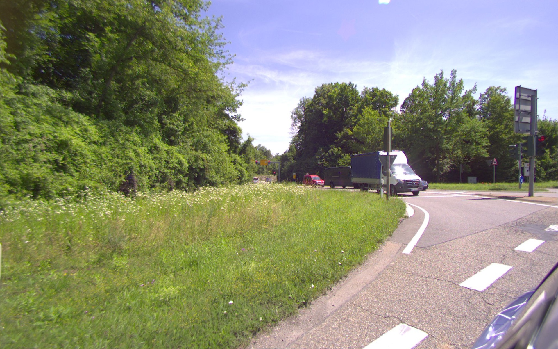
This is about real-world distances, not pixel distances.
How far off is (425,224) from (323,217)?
2879 mm

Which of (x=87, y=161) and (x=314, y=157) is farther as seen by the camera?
(x=314, y=157)

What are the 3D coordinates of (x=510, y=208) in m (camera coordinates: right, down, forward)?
(9.30, 1.43, 11.40)

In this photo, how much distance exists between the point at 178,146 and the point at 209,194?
687 cm

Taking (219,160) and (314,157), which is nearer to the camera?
(219,160)

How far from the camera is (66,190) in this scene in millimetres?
7001

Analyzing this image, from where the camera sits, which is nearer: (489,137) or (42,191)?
(42,191)

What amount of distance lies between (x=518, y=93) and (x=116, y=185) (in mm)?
20282

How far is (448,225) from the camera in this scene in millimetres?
7934

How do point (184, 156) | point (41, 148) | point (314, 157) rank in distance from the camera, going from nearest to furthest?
point (41, 148) → point (184, 156) → point (314, 157)

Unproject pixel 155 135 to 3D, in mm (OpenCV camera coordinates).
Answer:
(-5524, -1562, 13262)

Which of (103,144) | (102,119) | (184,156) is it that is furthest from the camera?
(184,156)

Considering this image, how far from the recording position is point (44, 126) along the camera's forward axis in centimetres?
848

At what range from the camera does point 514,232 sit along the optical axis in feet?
23.2

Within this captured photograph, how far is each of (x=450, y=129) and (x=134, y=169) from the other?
155 ft

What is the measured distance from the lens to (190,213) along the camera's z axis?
24.2ft

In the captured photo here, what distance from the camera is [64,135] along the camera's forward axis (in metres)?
8.60

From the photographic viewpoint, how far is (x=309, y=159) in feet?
234

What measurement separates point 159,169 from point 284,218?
6829 millimetres

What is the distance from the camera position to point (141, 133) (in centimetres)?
1256

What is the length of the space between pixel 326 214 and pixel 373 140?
135 ft

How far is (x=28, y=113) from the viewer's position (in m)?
8.36

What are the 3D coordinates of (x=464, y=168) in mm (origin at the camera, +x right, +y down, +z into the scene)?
(29057, -378, 44246)
